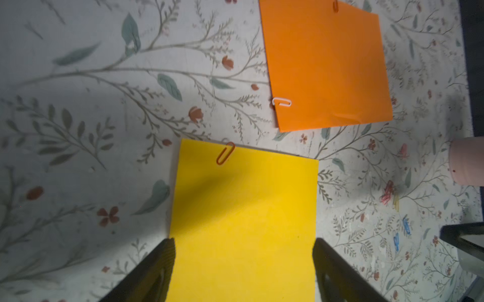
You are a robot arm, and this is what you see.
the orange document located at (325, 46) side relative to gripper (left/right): right
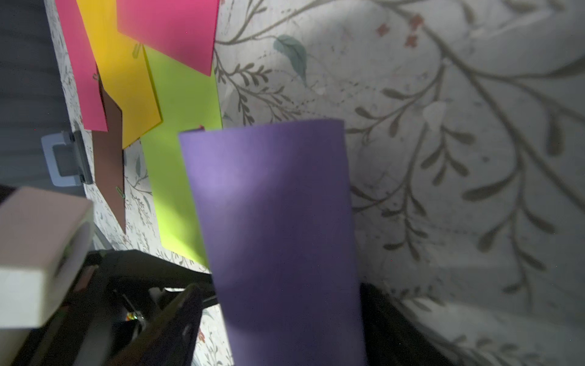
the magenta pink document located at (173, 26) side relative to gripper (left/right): left
